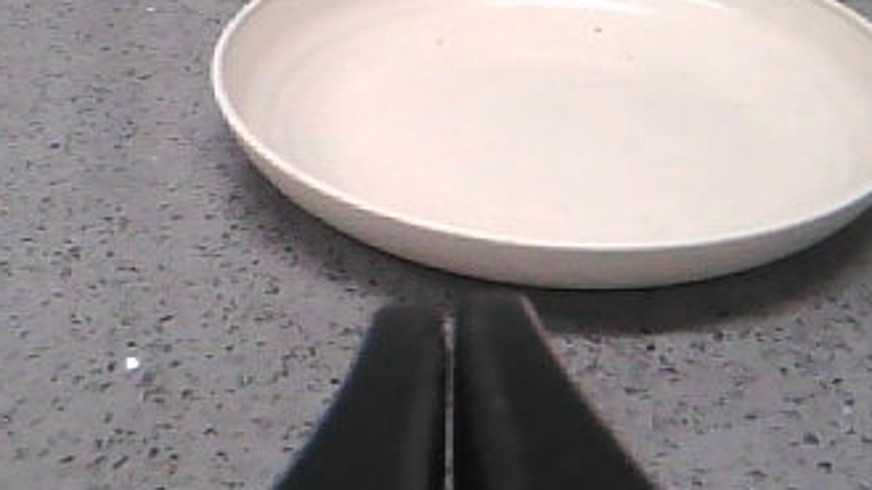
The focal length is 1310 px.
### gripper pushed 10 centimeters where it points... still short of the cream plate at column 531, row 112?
yes

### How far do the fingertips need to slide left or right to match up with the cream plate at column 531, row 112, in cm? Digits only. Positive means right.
+3.0

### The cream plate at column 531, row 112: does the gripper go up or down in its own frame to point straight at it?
down

